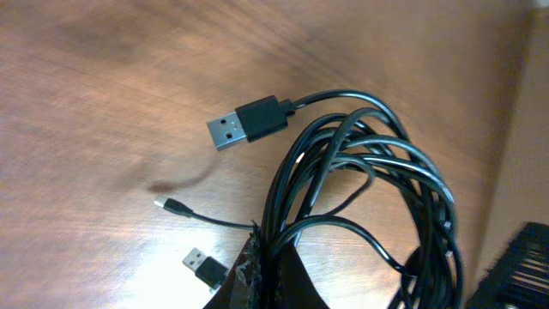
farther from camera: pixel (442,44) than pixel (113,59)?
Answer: Yes.
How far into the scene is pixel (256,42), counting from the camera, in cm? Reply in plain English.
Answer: That's 24.2 centimetres.
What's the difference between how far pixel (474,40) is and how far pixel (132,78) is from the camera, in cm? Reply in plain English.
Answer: By about 30.7 centimetres.
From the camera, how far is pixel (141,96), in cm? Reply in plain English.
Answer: The depth is 19.6 centimetres.
